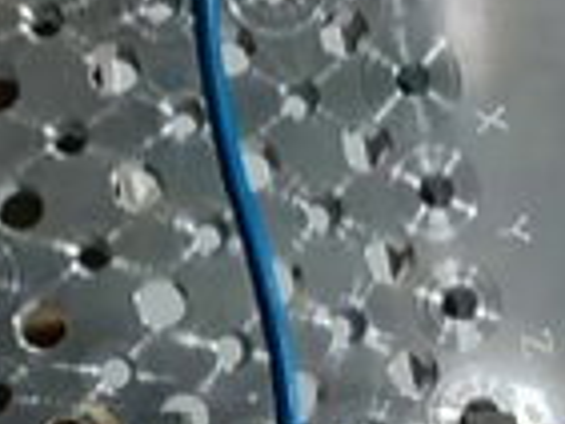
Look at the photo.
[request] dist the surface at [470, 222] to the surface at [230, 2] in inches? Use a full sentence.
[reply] The straight-line distance between the surface at [470, 222] and the surface at [230, 2] is 2.2 inches.
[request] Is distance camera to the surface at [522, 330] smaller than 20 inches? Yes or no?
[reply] Yes
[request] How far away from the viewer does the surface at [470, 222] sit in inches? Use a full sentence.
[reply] The range from the camera to the surface at [470, 222] is 8.3 inches.
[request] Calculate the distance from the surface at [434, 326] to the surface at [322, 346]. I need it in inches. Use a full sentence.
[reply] The Euclidean distance from the surface at [434, 326] to the surface at [322, 346] measures 0.8 inches.
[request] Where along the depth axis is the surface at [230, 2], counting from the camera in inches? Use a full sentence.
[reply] From the lens, the surface at [230, 2] is about 8.3 inches away.
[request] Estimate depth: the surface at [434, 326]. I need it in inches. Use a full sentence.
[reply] Looking through the camera, the surface at [434, 326] is about 8.1 inches away.
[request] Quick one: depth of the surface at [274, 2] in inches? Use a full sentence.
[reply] The range from the camera to the surface at [274, 2] is 8.3 inches.
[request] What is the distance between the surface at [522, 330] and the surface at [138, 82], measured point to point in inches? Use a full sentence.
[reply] As the crow flies, the surface at [522, 330] to the surface at [138, 82] is 3.1 inches.
